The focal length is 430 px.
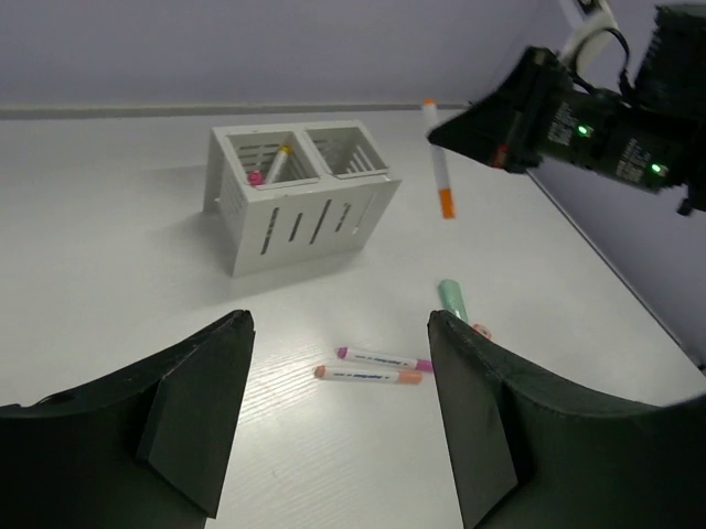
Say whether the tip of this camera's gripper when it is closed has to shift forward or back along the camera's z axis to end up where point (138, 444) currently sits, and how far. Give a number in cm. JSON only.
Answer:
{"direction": "back", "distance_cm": 7.7}

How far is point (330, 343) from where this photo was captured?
0.485 meters

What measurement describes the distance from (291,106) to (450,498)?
2.143 ft

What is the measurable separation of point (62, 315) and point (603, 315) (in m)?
0.722

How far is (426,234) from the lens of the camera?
0.650 m

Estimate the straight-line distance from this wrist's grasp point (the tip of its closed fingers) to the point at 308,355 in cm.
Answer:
33.0

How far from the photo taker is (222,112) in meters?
0.687

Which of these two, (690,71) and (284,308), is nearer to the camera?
(690,71)

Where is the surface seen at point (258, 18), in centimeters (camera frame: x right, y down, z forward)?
(-14.1, -36.6, 62.0)

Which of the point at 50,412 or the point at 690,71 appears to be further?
the point at 690,71

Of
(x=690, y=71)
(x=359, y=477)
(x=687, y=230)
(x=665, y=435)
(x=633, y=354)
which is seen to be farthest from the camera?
(x=687, y=230)

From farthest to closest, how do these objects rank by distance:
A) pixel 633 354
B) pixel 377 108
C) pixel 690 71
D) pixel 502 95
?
pixel 377 108 > pixel 633 354 > pixel 502 95 > pixel 690 71

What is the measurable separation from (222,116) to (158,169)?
0.159m

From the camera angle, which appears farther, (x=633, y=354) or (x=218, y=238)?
(x=633, y=354)

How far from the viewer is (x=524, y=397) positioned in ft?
0.239

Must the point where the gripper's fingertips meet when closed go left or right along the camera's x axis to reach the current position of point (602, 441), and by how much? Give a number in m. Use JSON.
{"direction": "right", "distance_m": 0.033}

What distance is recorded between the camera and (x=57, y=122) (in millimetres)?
547

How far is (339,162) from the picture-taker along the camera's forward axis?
21.80 inches

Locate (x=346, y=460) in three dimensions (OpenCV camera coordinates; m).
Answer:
(-0.009, 0.182, 0.414)

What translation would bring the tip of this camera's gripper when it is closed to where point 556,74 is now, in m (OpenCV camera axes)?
(0.158, -0.165, 0.175)

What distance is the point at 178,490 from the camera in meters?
0.088

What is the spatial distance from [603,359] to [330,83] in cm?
63.6

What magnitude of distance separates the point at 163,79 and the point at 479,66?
0.636m

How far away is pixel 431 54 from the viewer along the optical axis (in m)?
0.829

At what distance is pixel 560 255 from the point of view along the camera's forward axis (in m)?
0.735

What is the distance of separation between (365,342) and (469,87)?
714 mm

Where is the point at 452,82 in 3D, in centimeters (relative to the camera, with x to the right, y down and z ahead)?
(20.7, -40.5, 92.1)
